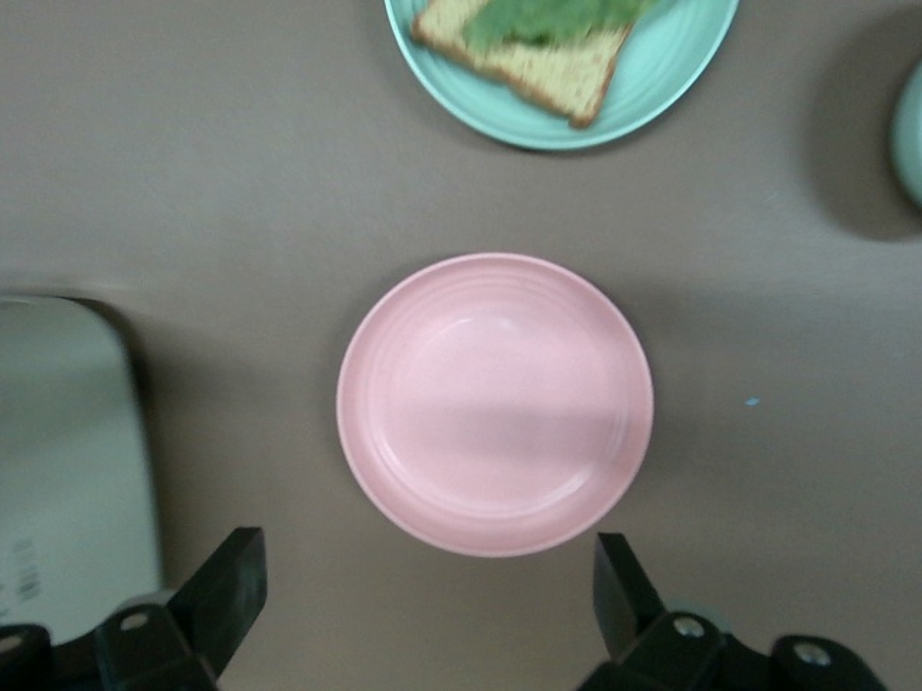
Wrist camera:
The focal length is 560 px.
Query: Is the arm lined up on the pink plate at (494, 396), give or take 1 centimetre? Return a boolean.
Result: False
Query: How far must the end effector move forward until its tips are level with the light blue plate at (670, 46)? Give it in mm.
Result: Close to 181 millimetres.
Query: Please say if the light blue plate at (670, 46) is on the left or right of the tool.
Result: Right.
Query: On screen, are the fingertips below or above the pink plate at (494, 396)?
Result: The fingertips appear below the pink plate at (494, 396) in the image.
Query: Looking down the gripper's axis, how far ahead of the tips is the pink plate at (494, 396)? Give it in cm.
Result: 21.5 centimetres.
